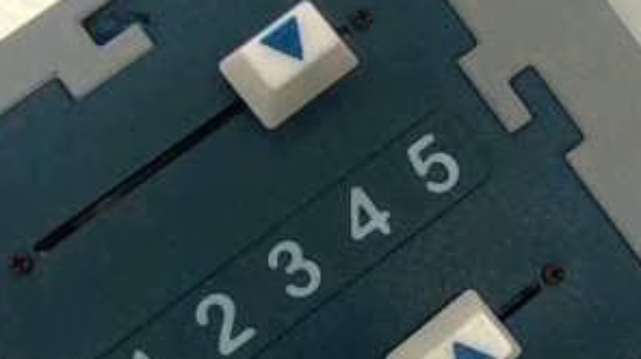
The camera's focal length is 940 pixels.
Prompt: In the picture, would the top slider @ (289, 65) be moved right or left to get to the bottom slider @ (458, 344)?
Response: right

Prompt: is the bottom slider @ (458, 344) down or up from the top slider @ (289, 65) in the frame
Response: down

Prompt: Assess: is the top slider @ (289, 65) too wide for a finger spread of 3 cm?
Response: no

